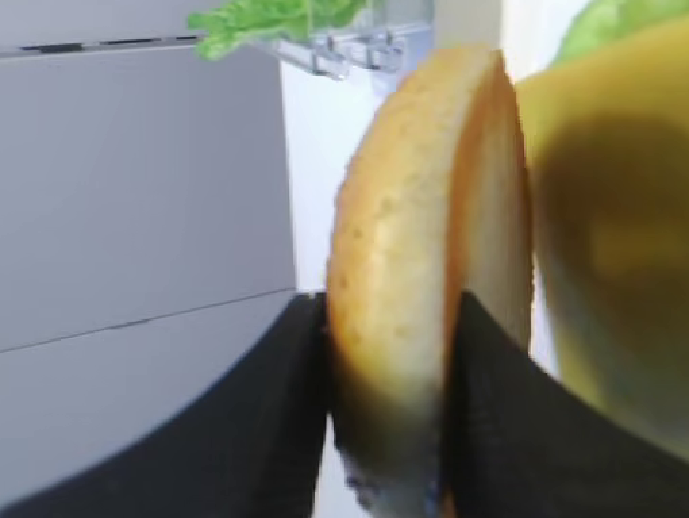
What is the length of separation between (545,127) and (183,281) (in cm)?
84.6

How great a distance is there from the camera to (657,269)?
141 millimetres

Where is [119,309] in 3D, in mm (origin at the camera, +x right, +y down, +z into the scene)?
(-311, 68, 947)

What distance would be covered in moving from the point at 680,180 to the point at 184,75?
29.91 inches

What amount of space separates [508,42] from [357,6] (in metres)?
0.06

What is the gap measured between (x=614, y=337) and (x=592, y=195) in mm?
34

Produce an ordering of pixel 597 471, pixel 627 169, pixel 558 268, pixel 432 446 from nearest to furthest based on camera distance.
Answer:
pixel 597 471
pixel 432 446
pixel 627 169
pixel 558 268

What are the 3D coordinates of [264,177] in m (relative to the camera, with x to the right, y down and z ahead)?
(-0.112, -0.113, 0.921)

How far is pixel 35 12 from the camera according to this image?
2.389 feet

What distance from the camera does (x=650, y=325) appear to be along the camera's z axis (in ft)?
0.48

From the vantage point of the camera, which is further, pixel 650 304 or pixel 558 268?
pixel 558 268

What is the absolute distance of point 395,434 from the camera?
100mm

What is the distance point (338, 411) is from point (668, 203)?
0.08 m

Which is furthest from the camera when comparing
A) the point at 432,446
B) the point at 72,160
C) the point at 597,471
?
the point at 72,160

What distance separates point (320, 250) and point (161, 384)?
1.942ft

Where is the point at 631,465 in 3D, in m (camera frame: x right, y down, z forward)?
(0.028, 0.020, 0.065)

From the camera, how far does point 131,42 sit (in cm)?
77.5

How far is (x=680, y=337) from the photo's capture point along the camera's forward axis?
14.0 cm

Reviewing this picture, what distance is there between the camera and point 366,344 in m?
0.10

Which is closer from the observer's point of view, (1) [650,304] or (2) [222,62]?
(1) [650,304]

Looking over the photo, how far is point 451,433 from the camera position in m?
0.10

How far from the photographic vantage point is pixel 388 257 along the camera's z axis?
96mm
